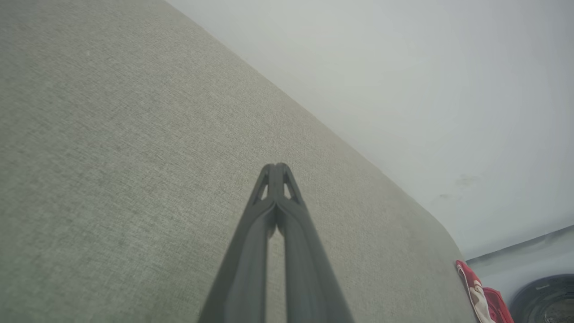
What's the camera's distance to the spot at x=104, y=237? Measure in cm. A rough figure will do. Digits only. -> 14
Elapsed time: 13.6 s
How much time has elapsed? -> 13.6 s
Farther one, the spot at x=217, y=132 or the spot at x=476, y=291? -> spot at x=476, y=291
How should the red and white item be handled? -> Grip it gently by an edge
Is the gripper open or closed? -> Closed
What's nearer the camera in this picture, the spot at x=122, y=67 or the spot at x=262, y=63? -> spot at x=122, y=67
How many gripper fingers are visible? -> There are two gripper fingers.
